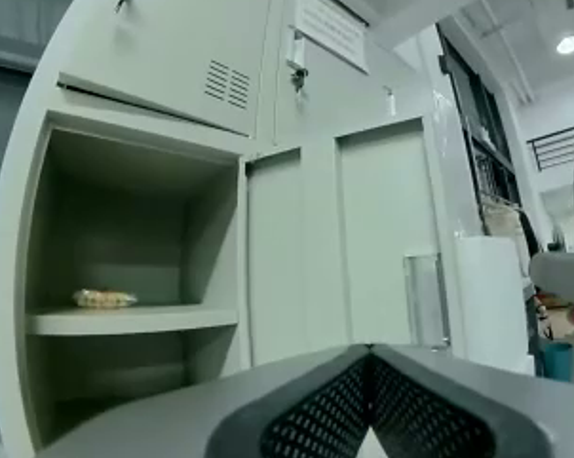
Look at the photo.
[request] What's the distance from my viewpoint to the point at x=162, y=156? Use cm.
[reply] 40.2 centimetres
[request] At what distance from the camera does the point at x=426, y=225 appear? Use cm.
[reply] 25.7 centimetres
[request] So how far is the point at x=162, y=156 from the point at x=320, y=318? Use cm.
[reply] 30.2 centimetres
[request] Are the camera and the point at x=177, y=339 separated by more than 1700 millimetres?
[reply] No
